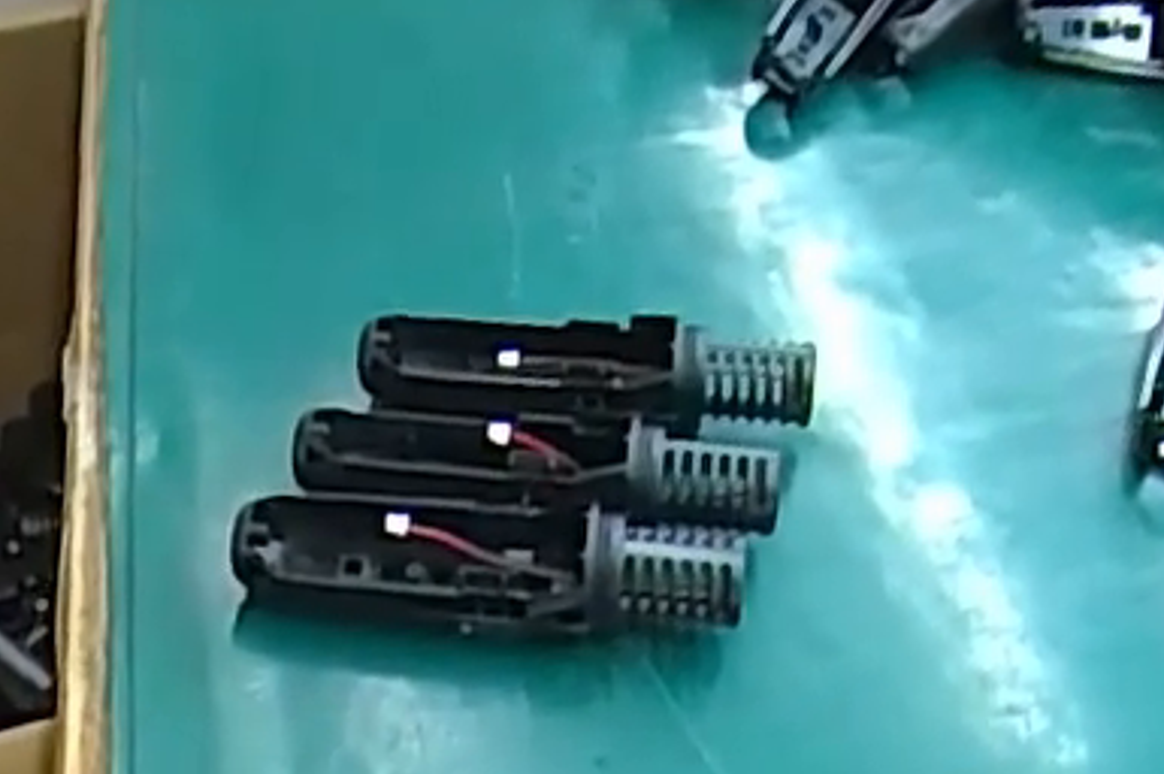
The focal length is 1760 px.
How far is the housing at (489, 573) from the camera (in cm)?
42.8
